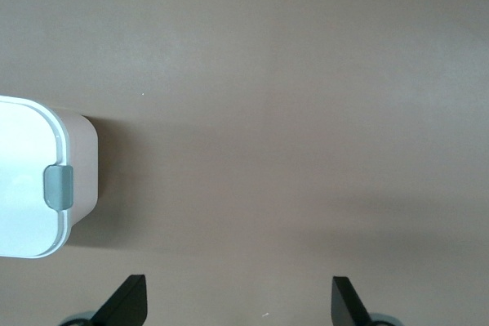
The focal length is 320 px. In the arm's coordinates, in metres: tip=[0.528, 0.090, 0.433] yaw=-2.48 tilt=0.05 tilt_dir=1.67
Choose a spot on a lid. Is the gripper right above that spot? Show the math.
Lid: pixel (35, 171)
Where the gripper would land: (261, 165)
Offset right in the picture ≈ -0.303 m
Offset up in the picture ≈ 0.019 m
Picture right, in the arm's axes = (cos(yaw), sin(yaw)) = (cos(-2.48), sin(-2.48)) = (-0.789, -0.614)
Picture up, in the arm's axes = (-sin(yaw), cos(yaw)) = (0.614, -0.789)
Move = offset right * picture right + offset up * picture up = -0.303 * (-0.789, -0.614) + 0.019 * (0.614, -0.789) = (0.251, 0.171) m
Target = tip + move = (0.528, 0.090) + (0.251, 0.171) = (0.779, 0.261) m
Distance to move = sqrt(0.251^2 + 0.171^2) = 0.304 m
Lined up (within 0.02 m)? 0.304 >= 0.02, so no
